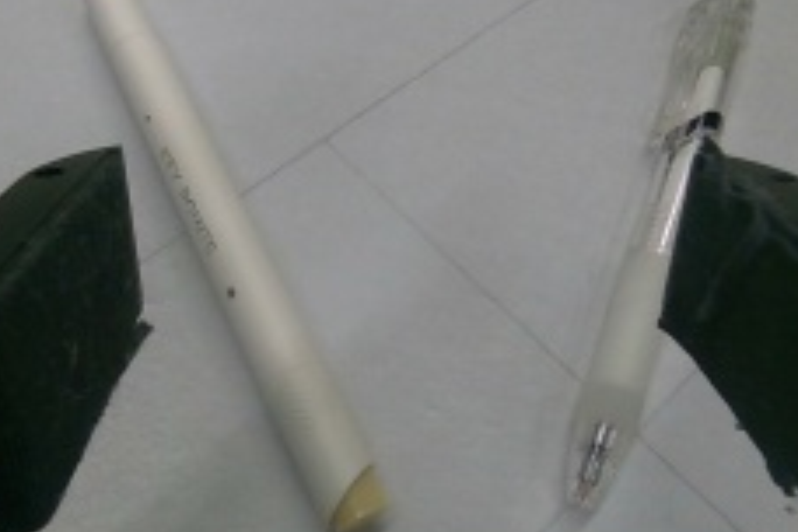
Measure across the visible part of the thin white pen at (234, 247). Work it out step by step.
True size: about 1.2 cm
Opposite edges: (203, 263), (257, 237)
Apparent size = sqrt((257 - 203)^2 + (263 - 237)^2) = 60 px
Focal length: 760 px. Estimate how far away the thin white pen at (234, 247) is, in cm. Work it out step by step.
Depth = focal length * true size / apparent size = 760 * 1.2 / 60 = 15.2 cm
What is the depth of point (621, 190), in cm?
17.4
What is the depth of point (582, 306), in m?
0.160
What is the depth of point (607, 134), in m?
0.182
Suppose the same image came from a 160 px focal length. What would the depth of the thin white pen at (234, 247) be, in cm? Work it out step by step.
Depth = focal length * true size / apparent size = 160 * 1.2 / 60 = 3.2 cm
